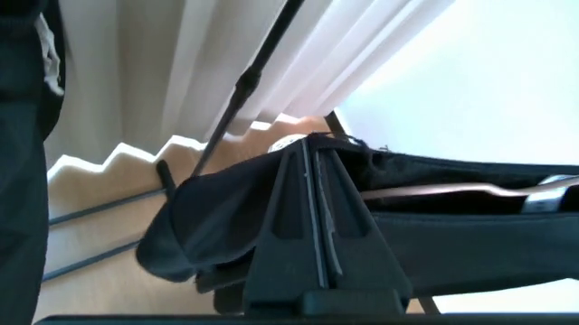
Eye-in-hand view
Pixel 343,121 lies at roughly 173 centimeters from the camera.
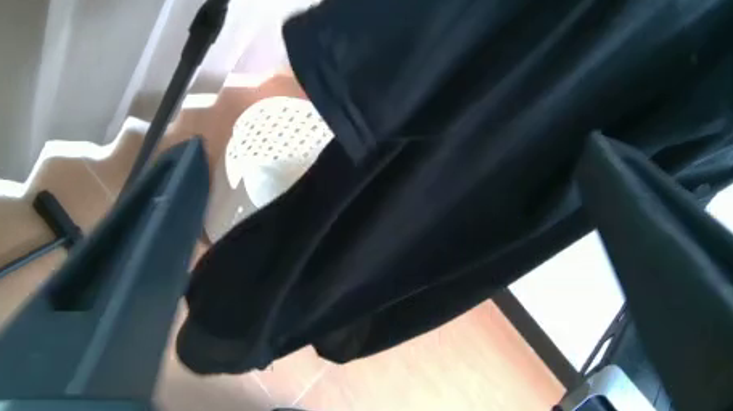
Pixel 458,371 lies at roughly 161 centimeters from the camera.
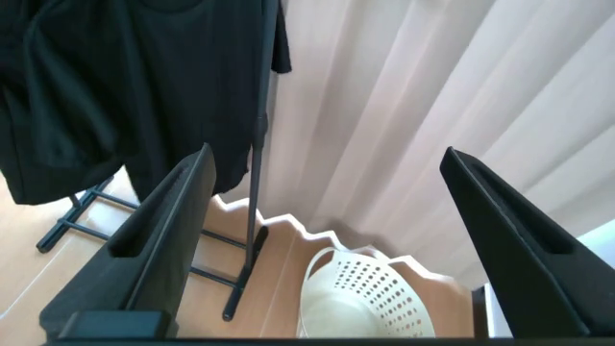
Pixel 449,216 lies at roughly 107 centimeters from the camera.
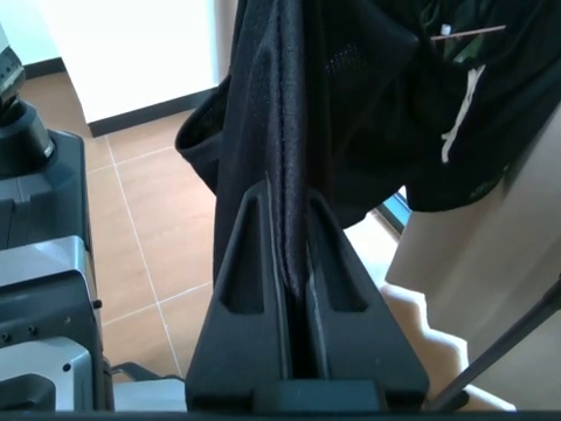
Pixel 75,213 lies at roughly 45 centimeters from the camera.
